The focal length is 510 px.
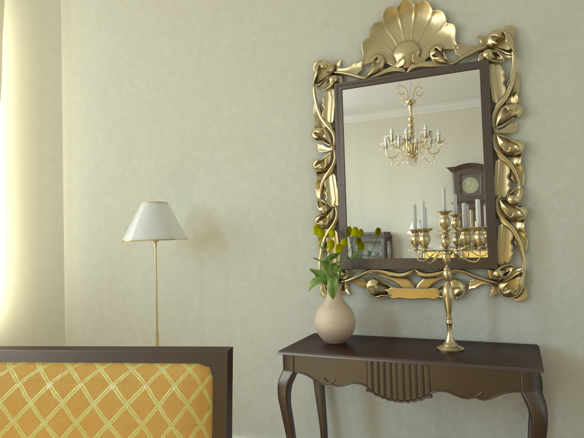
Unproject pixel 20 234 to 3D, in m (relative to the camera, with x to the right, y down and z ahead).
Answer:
(-1.96, 0.11, 3.65)

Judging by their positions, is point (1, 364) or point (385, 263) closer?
point (1, 364)

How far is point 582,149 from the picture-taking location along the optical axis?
240 centimetres

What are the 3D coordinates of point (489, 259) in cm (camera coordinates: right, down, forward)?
(97, 20, 250)

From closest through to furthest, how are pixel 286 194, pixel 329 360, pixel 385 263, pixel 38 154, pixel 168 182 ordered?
pixel 329 360 < pixel 385 263 < pixel 286 194 < pixel 168 182 < pixel 38 154

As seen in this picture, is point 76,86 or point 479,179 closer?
point 479,179

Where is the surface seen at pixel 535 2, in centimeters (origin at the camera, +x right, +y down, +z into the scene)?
(120, -107, 250)

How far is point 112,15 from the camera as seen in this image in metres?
3.61

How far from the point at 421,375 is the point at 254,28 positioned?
2.24 m

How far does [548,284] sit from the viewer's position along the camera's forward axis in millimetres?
2445

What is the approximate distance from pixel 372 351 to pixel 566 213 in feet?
3.74

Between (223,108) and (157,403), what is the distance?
8.14 feet

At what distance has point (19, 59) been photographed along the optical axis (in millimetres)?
3705

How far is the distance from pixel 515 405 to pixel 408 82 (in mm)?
1724

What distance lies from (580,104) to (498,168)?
46 centimetres

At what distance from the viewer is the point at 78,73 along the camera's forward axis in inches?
147

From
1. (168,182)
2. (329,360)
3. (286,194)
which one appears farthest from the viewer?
(168,182)

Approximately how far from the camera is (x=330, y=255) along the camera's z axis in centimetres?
261

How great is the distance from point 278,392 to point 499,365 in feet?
3.30

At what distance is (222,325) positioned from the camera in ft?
10.4

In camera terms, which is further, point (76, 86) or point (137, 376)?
point (76, 86)

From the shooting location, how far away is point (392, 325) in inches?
108

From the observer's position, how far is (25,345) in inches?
143
